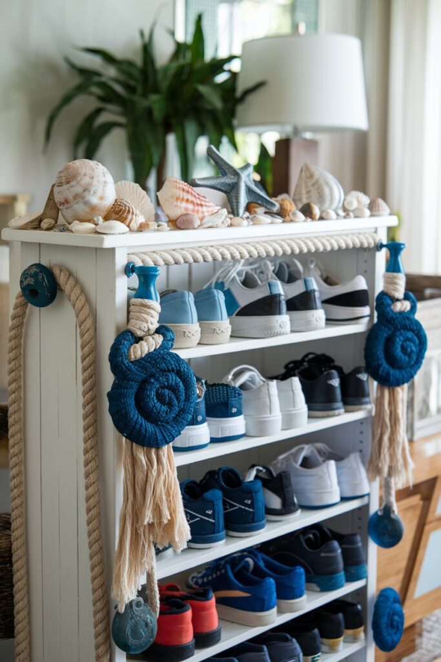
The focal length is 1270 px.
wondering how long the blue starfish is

0.21 metres

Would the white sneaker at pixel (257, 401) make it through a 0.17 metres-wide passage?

Yes

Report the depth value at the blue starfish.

2.90 metres

